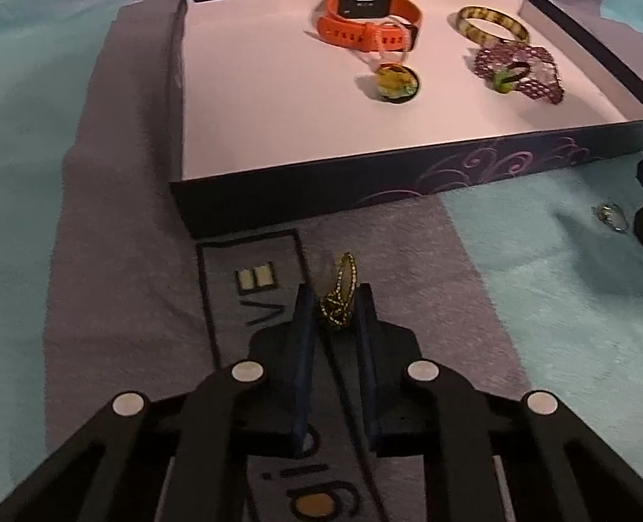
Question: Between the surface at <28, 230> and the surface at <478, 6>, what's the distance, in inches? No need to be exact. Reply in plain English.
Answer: A string stretched from the surface at <28, 230> to the surface at <478, 6> would measure 14 inches.

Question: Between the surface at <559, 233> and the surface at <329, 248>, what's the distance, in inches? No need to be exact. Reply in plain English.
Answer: A string stretched from the surface at <559, 233> to the surface at <329, 248> would measure 4 inches.

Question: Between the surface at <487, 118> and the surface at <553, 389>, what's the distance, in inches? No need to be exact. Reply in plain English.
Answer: A string stretched from the surface at <487, 118> to the surface at <553, 389> would measure 6 inches.

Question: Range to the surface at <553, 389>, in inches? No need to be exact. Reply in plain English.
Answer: The estimated depth of the surface at <553, 389> from the camera is 5 inches.

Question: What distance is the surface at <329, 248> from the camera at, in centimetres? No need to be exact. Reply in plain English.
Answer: In camera coordinates, the surface at <329, 248> has a depth of 15 centimetres.

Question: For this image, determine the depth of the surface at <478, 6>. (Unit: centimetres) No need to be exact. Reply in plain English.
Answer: The depth of the surface at <478, 6> is 26 centimetres.

